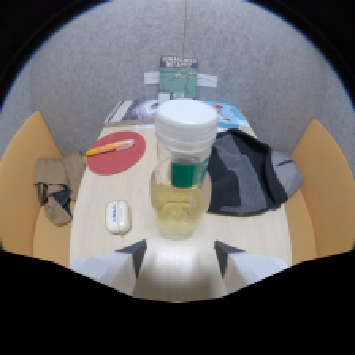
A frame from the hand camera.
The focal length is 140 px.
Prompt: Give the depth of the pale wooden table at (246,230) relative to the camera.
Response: 226 millimeters

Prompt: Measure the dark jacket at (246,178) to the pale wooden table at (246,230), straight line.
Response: 110 millimeters

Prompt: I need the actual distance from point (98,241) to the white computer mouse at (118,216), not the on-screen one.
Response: 65 millimeters

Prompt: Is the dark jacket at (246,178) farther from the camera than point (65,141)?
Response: No

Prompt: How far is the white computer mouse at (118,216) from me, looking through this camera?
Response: 210 millimeters

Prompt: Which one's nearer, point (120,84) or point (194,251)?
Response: Point (194,251)

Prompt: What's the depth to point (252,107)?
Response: 520 millimeters

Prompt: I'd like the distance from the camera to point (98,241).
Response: 199 millimeters

